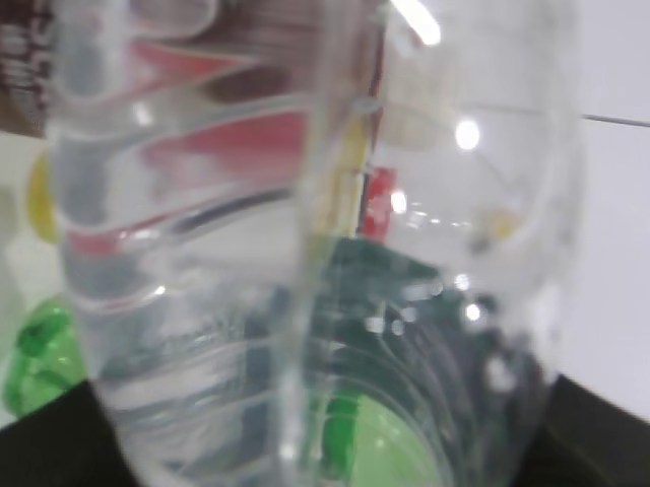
<question>For my depth test, please say which of the surface at [587, 468] and the surface at [504, 375] is the farther object.</question>
<answer>the surface at [504, 375]</answer>
<question>What distance separates the surface at [35, 422] from the surface at [496, 392]?</question>
<answer>~0.067 m</answer>
<question>How far away from the viewer does the surface at [496, 392] sit?</question>
<answer>~0.078 m</answer>
